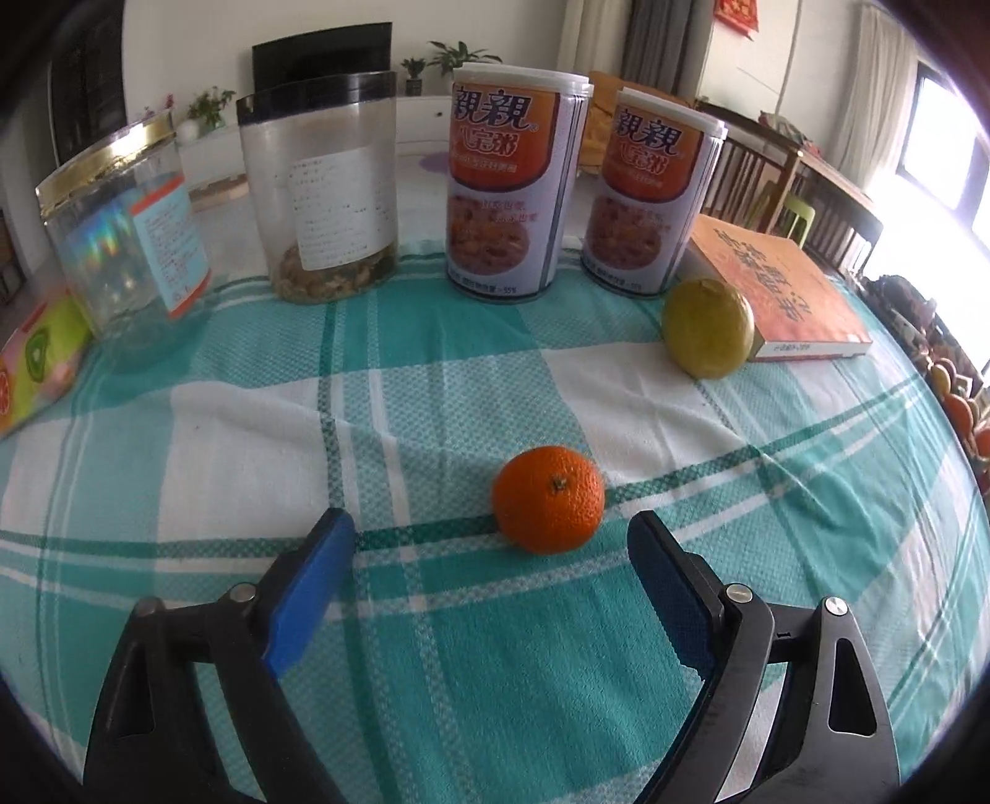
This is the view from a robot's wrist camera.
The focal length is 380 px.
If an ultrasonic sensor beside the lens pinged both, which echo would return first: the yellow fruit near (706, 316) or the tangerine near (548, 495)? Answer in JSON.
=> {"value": "the tangerine"}
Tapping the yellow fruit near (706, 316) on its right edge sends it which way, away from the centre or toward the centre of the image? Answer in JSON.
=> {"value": "toward the centre"}
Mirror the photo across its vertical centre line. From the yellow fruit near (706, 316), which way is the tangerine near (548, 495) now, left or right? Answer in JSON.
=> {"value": "right"}
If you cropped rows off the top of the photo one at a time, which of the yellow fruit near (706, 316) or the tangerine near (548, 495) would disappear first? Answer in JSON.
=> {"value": "the yellow fruit"}
